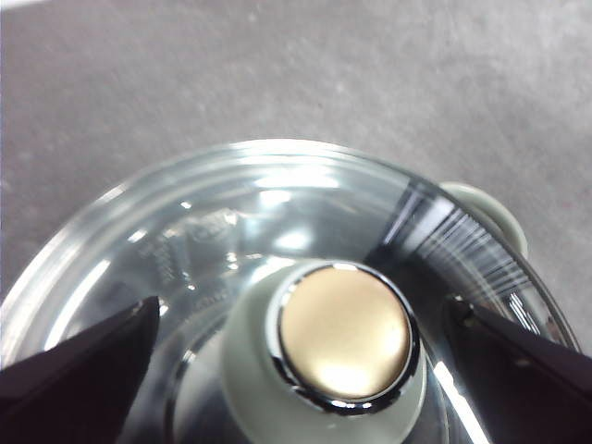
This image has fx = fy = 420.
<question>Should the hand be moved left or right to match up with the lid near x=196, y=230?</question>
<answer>left</answer>
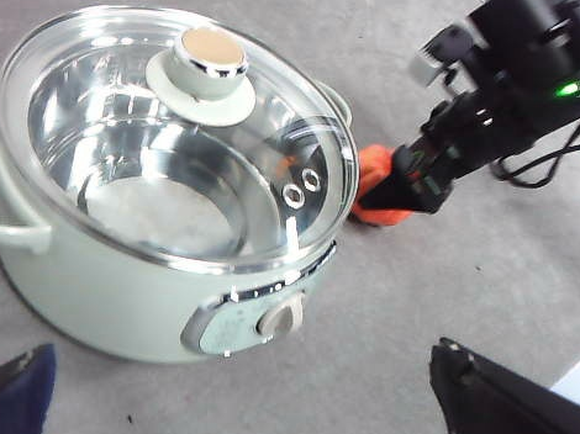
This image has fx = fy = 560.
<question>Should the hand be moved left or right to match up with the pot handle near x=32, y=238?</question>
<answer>left</answer>
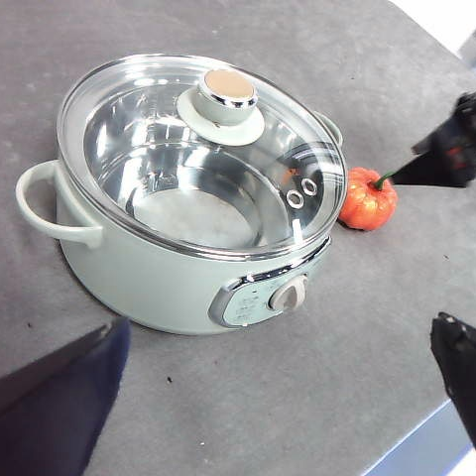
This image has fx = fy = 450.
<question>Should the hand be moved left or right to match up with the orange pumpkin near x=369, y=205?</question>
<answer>right</answer>
